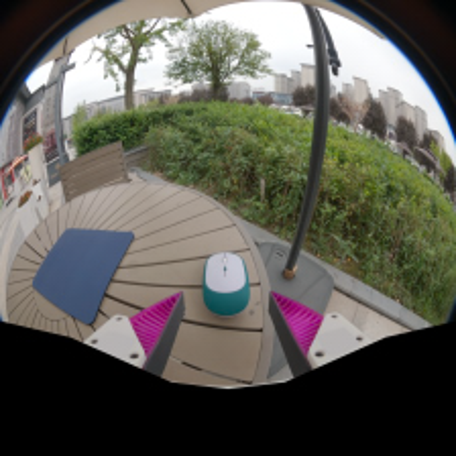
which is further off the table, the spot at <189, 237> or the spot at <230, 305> It's the spot at <230, 305>.
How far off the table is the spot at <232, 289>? It's 0.031 meters up.
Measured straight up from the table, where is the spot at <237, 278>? It's 0.028 meters up.
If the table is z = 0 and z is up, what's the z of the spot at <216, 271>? Its height is 0.026 meters.
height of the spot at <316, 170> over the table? Its height is 0.034 meters.
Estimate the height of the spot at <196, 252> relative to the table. Its height is 0.000 meters.
